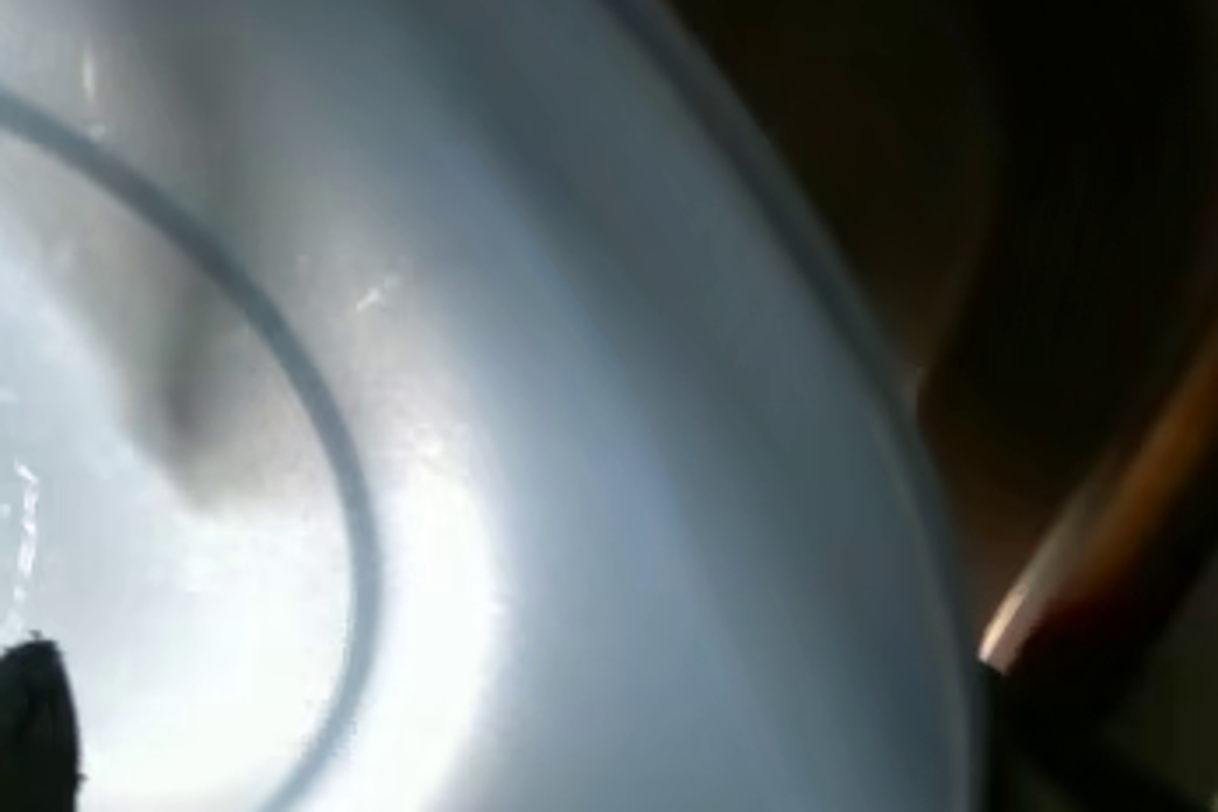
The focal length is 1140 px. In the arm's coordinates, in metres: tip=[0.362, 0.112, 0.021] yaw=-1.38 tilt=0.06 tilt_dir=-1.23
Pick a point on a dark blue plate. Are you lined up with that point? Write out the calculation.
Dark blue plate: at (50, 222)
Where the gripper would land: (446, 590)
Gap right in the picture ≈ -0.034 m
Gap up in the picture ≈ 0.038 m
Picture right, in the arm's axes = (cos(yaw), sin(yaw)) = (cos(-1.38), sin(-1.38)) = (0.190, -0.982)
Picture up, in the arm's axes = (-sin(yaw), cos(yaw)) = (0.982, 0.190)
Move = gap right × picture right + gap up × picture up = -0.034 × (0.190, -0.982) + 0.038 × (0.982, 0.190) = (0.031, 0.041) m
New position = tip + move = (0.362, 0.112) + (0.031, 0.041) = (0.393, 0.153) m
Length of the move = √(0.031² + 0.041²) = 0.051 m
Lined up (within 0.02 m)? 0.051 ≥ 0.02, so no
